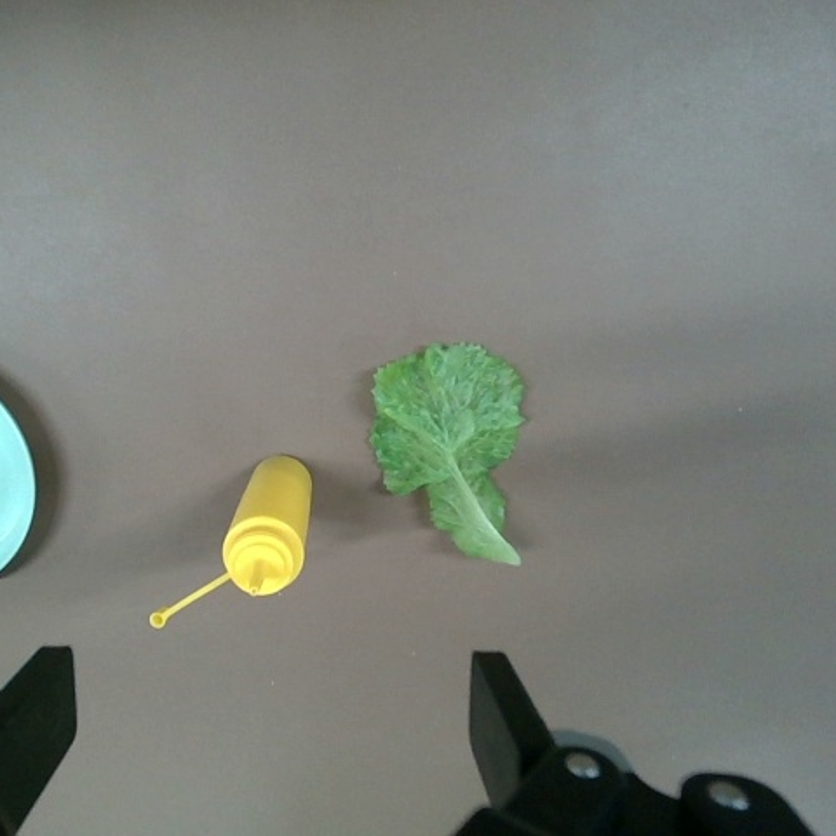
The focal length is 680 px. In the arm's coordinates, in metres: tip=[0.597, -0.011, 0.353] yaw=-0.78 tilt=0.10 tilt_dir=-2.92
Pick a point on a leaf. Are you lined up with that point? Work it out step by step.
Leaf: at (448, 422)
Going straight down, the gripper lands at: (328, 407)
Error right in the image: about 0.088 m
Error up in the image: about -0.008 m
Image right, in the arm's axes = (cos(yaw), sin(yaw)) = (cos(-0.78), sin(-0.78)) = (0.711, -0.703)
Image up, in the arm's axes = (-sin(yaw), cos(yaw)) = (0.703, 0.711)
Move = error right * image right + error up * image up = 0.088 * (0.711, -0.703) + (-0.008) * (0.703, 0.711) = (0.057, -0.068) m
New position = tip + move = (0.597, -0.011) + (0.057, -0.068) = (0.654, -0.079) m
Distance to move = sqrt(0.057^2 + (-0.068)^2) = 0.089 m
Lined up (within 0.02 m)? 0.089 >= 0.02, so no
